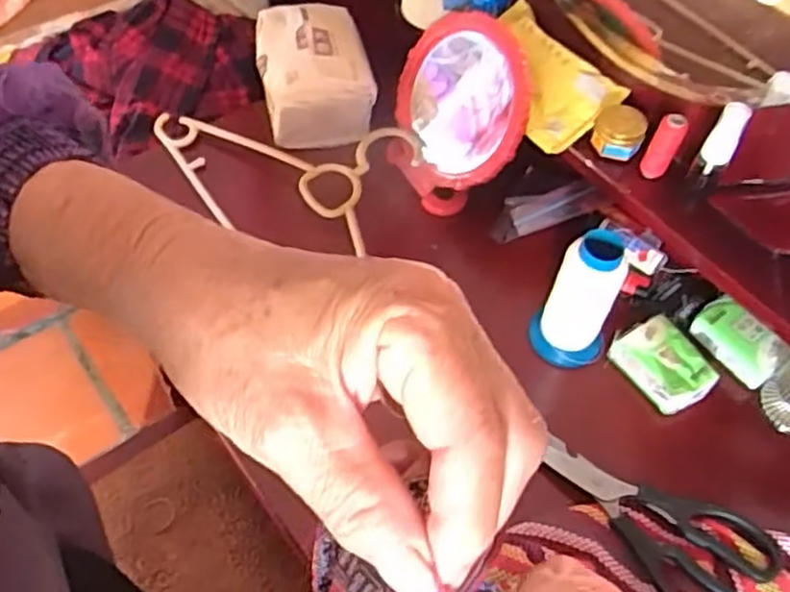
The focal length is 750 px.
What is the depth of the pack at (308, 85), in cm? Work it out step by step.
Opposite edges: (314, 3), (314, 149)
Physical size ≈ 14.4 cm
Size in pixels = 149 − 3 = 146 px
Distance = focal length × physical size ÷ size in pixels = 750 × 14.4 ÷ 146 = 74.0 cm
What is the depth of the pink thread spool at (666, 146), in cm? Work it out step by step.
Opposite edges: (680, 114), (647, 179)
Physical size ≈ 5.7 cm
Size in pixels = √((680 − 647)² + (179 − 114)²) = 73 px
Distance = focal length × physical size ÷ size in pixels = 750 × 5.7 ÷ 73 = 58.6 cm
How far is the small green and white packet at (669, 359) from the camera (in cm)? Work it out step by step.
Opposite edges: (629, 329), (700, 400)
Physical size ≈ 8.0 cm
Size in pixels = √((700 − 629)² + (400 − 329)²) = 100 px
Distance = focal length × physical size ÷ size in pixels = 750 × 8.0 ÷ 100 = 60.0 cm
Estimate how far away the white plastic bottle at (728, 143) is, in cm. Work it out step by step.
Opposite edges: (743, 102), (703, 175)
Physical size ≈ 5.9 cm
Size in pixels = √((743 − 703)² + (175 − 102)²) = 83 px
Distance = focal length × physical size ÷ size in pixels = 750 × 5.9 ÷ 83 = 53.3 cm
